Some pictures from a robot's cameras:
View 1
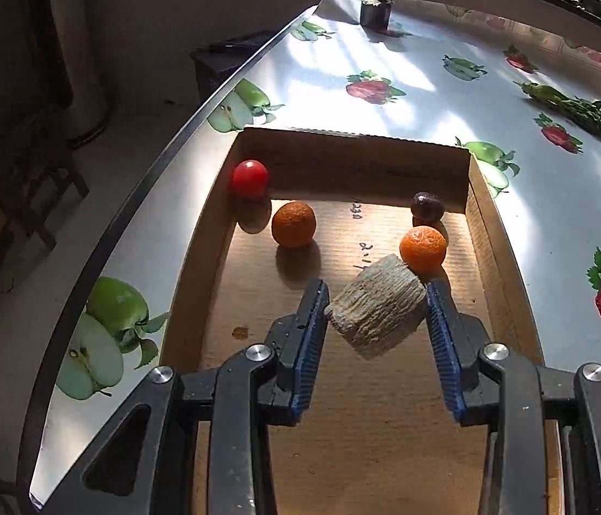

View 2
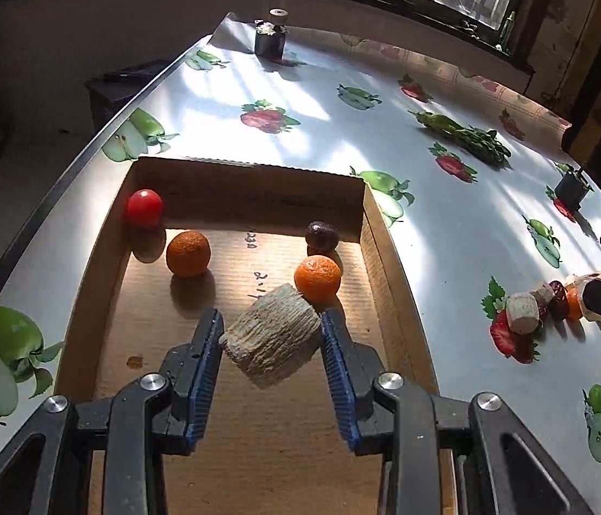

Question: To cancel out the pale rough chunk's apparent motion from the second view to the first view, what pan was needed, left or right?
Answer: right

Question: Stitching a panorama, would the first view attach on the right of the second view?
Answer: no

